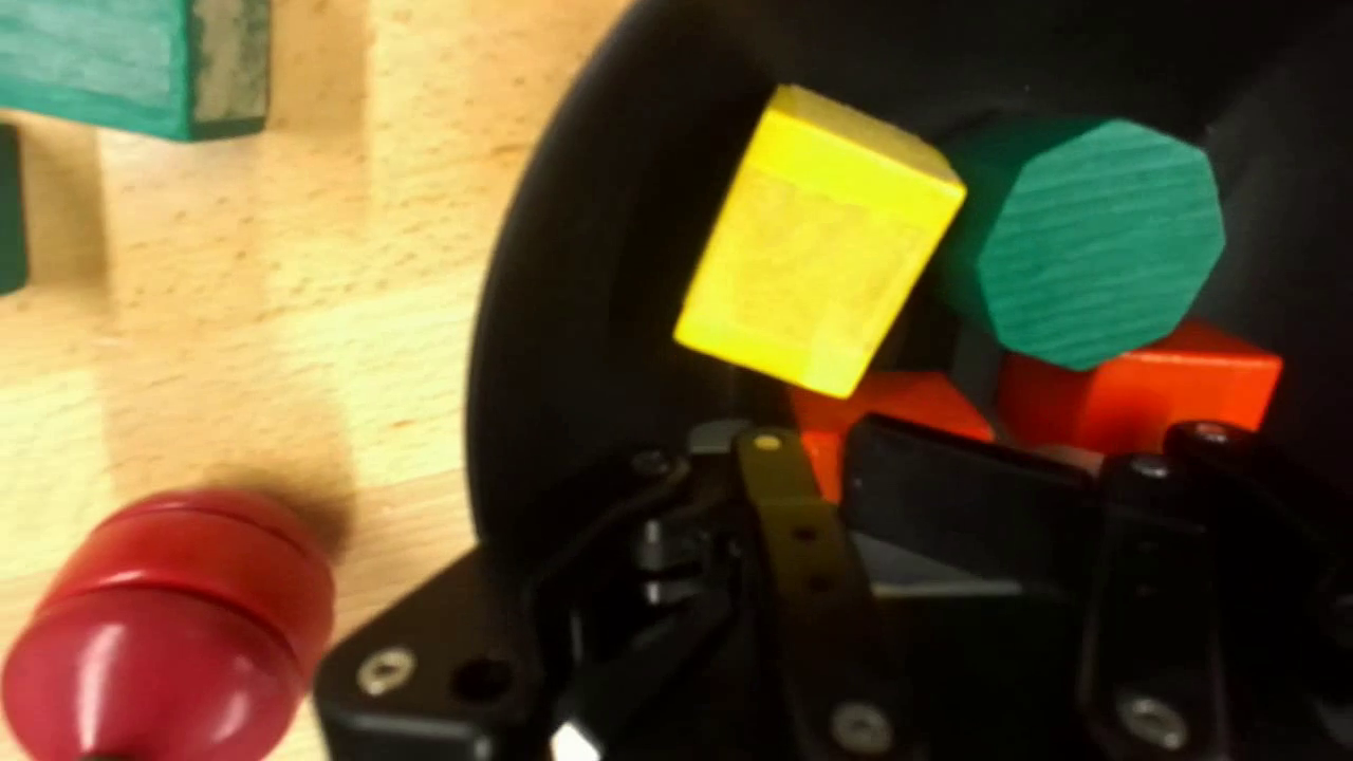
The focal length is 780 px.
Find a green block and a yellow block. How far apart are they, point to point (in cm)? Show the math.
Green block: pixel (1110, 237), depth ≈ 12.9 cm
Yellow block: pixel (819, 254), depth ≈ 12.5 cm
Gap across the image ≈ 4.9 cm
Depth gap = 12.9 - 12.5 = 0.4 cm
Total distance = sqrt(gap across the image^2 + depth gap^2) = sqrt(4.9^2 + 0.4^2) = 4.9 cm
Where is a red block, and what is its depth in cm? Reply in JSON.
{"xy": [900, 403], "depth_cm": 15.2}
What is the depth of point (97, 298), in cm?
15.7
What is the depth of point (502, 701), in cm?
7.8
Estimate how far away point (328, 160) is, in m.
0.15
